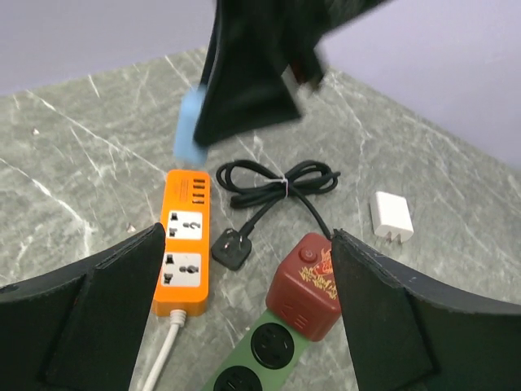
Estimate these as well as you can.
Operator: To approach the blue plug from its side facing away from the gripper, should you come in from the right or left, in the camera's view?
Robot: left
Operator: Shove the green power strip toward the blue plug: does it go right or left in this picture?
Robot: left
